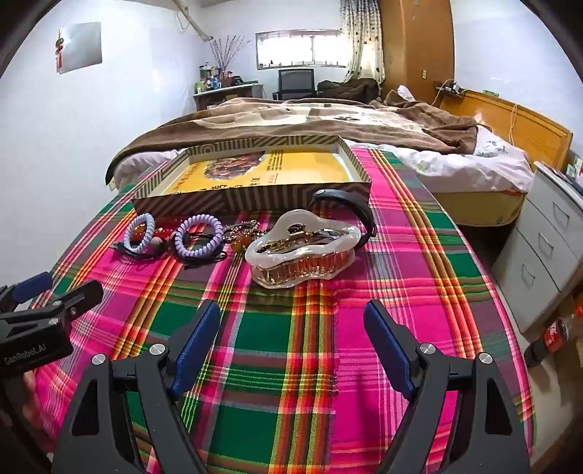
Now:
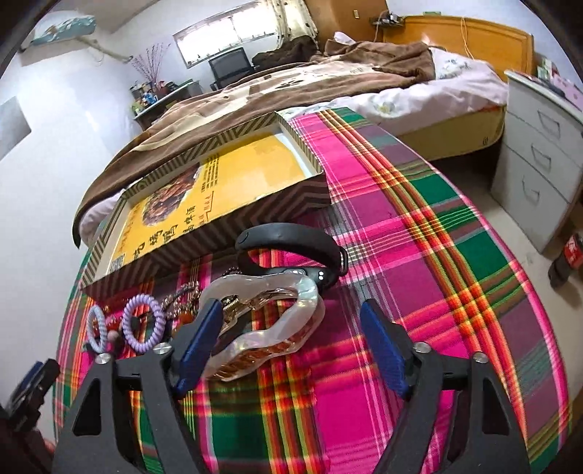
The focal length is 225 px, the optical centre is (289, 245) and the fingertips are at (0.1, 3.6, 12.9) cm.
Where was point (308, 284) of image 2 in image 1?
[356, 229]
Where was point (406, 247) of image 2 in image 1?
[412, 243]
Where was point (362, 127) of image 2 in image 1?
[400, 169]
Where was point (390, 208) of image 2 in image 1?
[406, 221]
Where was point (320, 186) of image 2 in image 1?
[365, 190]
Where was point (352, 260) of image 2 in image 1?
[375, 240]
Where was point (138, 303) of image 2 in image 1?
[197, 220]
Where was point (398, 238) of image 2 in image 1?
[408, 238]
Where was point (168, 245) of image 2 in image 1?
[235, 190]
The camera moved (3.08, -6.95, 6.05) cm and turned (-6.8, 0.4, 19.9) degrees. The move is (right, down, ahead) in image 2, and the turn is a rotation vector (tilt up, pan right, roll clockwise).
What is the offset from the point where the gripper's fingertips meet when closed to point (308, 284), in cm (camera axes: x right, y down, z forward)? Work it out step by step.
In image 1: (356, 229)
Lens distortion: small
With the camera's turn undone = (356, 229) rotated by (6.8, -0.4, -19.9) degrees = (341, 180)
Disparity in y = 180 - 284 = -104 px
Pixels from centre = 180 - 245 = -65 px
Depth = (focal length * move down - pixels from centre * move ahead) / disparity = (225 * (-6.95) - (-65) * 6.05) / (-104) = (-1563.75 - (-393.25)) / (-104) = -1170.5 / (-104) = 11.3 cm
Right of the camera = (x - centre x) * depth / focal length = (308 - 289) * 11.3 / 225 = 1.0 cm
Down from the camera = (y - centre y) * depth / focal length = (284 - 245) * 11.3 / 225 = 2.0 cm
Offset = (right, down, depth) - fingertips = (1.0, 2.0, 11.3) - (0.1, 3.6, 12.9) = (0.9, -1.6, -1.6) cm
Between the fingers? no
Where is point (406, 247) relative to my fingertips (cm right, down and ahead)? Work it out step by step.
In image 1: (412, 243)
Lens distortion: too large to triangulate
Depth: about 14.5 cm
Right of the camera: about 8.3 cm
Down from the camera: about 0.1 cm
Offset = (right, down, depth) - fingertips = (8.3, 0.1, 14.5) - (0.1, 3.6, 12.9) = (8.2, -3.5, 1.6) cm
Between the fingers? no
